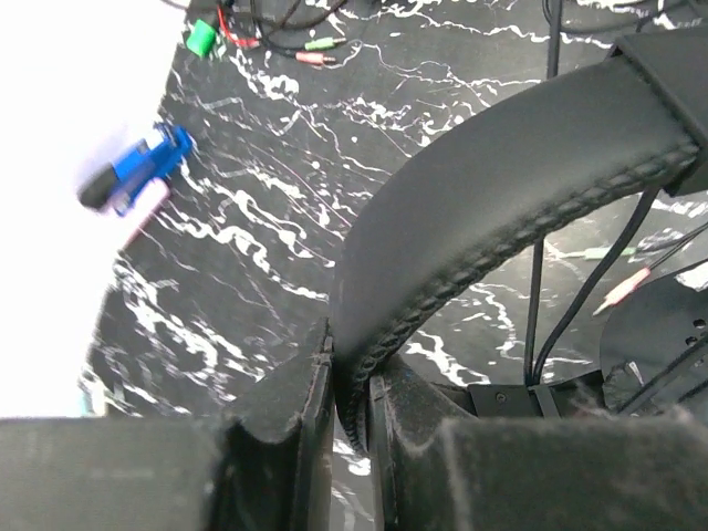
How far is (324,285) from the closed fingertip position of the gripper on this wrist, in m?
0.333

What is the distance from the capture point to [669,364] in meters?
0.164

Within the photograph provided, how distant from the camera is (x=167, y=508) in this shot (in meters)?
0.030

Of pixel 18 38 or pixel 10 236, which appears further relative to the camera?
pixel 10 236

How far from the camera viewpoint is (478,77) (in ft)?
1.338

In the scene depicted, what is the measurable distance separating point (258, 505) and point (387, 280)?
0.056 meters

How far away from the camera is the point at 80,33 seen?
52.5cm

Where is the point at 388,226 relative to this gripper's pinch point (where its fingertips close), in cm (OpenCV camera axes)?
(0.8, -2.7, -5.4)

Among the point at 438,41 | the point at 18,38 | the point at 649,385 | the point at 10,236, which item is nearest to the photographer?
the point at 649,385

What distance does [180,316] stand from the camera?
582mm

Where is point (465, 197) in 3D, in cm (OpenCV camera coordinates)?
(2.0, -1.2, 8.4)

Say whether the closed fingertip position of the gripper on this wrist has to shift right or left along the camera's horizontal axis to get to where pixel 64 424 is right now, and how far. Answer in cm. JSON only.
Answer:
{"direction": "left", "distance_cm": 1.9}

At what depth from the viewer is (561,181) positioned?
0.246 feet

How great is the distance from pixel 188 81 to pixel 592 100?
1.921 ft

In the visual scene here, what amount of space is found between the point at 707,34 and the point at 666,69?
1.3cm

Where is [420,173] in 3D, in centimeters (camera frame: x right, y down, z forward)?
(1.3, -1.8, 9.4)

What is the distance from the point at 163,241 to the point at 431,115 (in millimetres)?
366

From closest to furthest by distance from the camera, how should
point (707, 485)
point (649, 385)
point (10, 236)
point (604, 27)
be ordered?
point (707, 485)
point (649, 385)
point (604, 27)
point (10, 236)

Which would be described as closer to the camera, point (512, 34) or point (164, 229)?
point (512, 34)

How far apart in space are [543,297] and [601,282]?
43 millimetres

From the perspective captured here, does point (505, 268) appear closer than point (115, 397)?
Yes

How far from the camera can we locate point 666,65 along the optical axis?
78 millimetres

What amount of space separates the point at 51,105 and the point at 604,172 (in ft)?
2.015

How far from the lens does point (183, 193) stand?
580 mm

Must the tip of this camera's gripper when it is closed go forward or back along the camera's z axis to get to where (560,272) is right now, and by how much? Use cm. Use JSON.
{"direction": "forward", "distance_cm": 22.6}

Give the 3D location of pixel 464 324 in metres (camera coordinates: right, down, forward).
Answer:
(0.095, 0.051, 0.413)

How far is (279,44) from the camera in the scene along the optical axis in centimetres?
51.1
